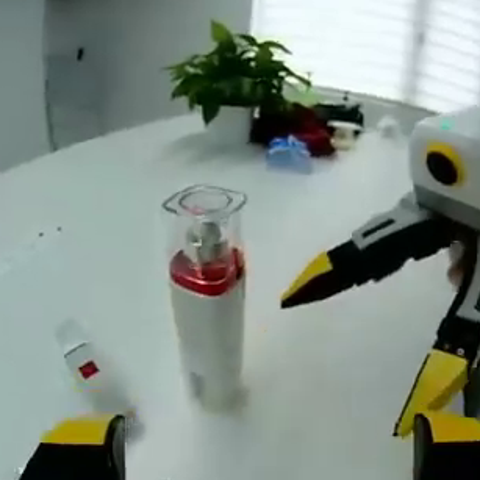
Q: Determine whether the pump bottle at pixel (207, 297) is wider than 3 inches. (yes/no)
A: no
